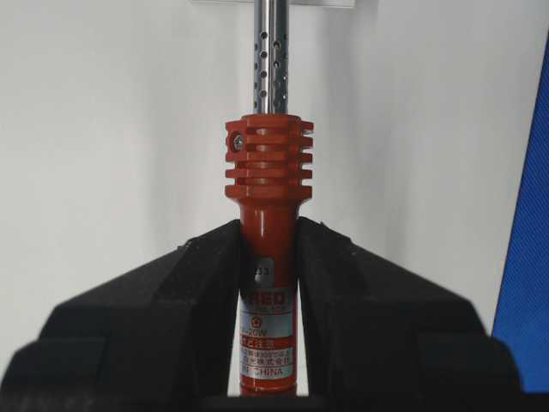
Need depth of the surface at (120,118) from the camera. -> approx. 20.7 centimetres
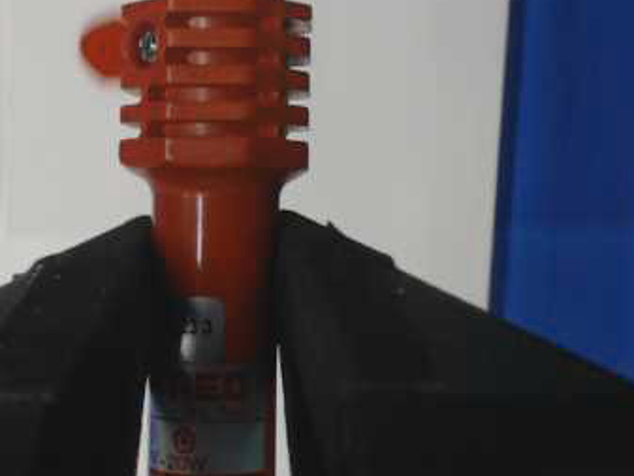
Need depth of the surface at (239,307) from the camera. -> approx. 15.0 centimetres
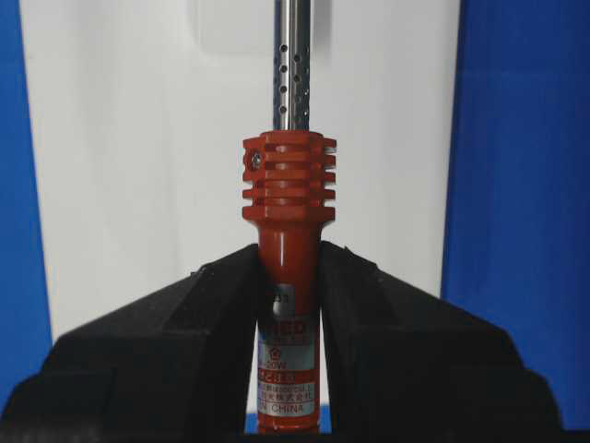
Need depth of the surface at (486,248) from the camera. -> approx. 36.5 centimetres
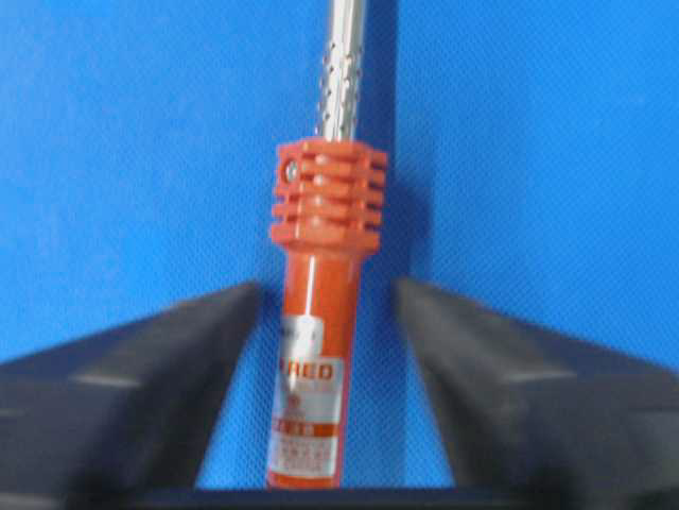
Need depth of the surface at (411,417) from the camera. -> approx. 15.6 centimetres
